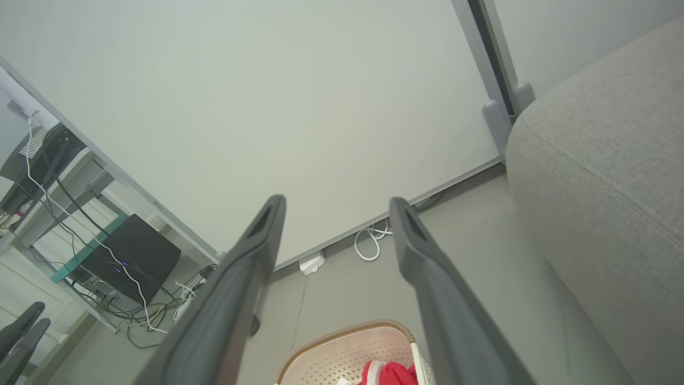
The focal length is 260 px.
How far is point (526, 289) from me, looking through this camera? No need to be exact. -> approx. 51 cm
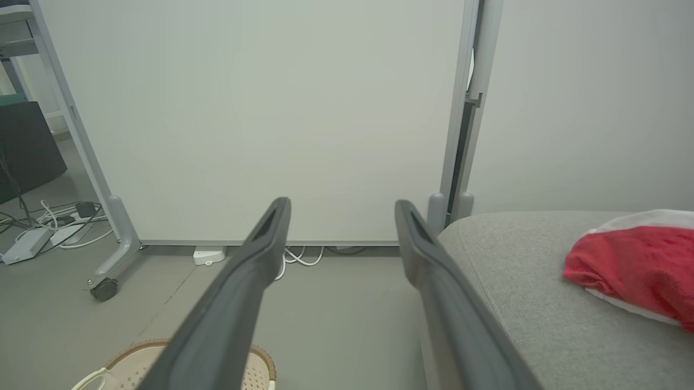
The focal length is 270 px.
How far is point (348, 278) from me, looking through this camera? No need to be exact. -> approx. 79 cm
